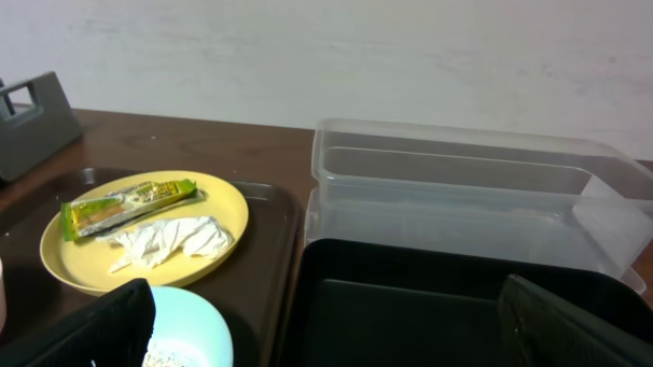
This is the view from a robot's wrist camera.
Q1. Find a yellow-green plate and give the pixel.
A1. (220, 205)

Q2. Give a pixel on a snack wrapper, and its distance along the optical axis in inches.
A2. (129, 207), 14 in

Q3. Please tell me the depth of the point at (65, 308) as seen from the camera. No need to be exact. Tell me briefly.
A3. I'd estimate 11 in.

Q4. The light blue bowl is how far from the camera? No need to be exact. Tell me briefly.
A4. 9 in.

